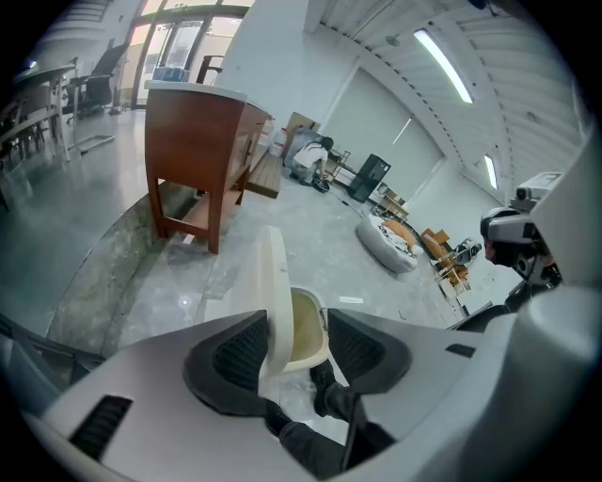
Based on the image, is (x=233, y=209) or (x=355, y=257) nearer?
(x=233, y=209)

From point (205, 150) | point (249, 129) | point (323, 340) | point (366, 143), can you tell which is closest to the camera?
point (323, 340)

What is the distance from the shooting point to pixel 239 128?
375mm

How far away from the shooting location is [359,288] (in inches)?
43.18

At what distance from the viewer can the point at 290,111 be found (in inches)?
83.48

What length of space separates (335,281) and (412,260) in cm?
114.4

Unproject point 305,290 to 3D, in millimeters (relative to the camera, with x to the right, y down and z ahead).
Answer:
(23, 136, 394)

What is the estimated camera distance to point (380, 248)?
147.5cm

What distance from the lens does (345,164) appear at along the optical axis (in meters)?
3.013

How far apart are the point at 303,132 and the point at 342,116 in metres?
1.121

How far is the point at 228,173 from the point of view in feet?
1.561

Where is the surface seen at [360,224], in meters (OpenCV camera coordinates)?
(0.823, -0.238, 1.751)

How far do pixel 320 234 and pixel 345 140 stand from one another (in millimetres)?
2627

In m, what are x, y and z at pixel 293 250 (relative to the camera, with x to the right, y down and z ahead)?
(-0.032, 0.061, 1.065)

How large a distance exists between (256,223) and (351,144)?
3005 mm

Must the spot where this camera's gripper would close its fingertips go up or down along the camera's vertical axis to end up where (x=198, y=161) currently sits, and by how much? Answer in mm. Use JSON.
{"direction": "up", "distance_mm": 345}

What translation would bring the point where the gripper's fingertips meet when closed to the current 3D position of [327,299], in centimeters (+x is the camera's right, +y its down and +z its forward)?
(19.3, 32.3, 78.0)

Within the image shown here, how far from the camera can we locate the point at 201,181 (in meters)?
0.462

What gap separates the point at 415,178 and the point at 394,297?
404.5cm

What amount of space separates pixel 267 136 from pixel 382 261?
2647mm

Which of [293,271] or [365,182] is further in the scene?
[365,182]

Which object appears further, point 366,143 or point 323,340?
point 366,143

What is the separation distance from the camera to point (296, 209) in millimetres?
1518

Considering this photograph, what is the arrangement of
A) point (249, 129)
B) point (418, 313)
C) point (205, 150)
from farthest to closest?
point (418, 313) → point (249, 129) → point (205, 150)

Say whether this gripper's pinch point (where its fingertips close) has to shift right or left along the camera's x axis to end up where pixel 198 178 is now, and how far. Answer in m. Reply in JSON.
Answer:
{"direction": "left", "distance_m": 0.387}

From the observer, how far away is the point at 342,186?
3.319 m

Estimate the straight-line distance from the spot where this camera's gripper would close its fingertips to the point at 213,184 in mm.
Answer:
567
